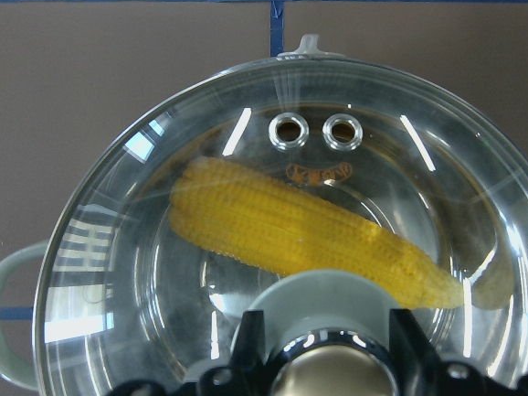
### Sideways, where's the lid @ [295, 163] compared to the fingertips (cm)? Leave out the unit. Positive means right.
-1.2

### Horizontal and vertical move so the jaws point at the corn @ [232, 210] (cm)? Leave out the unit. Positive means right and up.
-4.6, 3.4

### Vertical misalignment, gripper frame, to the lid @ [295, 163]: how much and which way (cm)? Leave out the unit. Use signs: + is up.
5.8

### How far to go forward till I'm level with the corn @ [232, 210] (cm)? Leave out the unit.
7.0

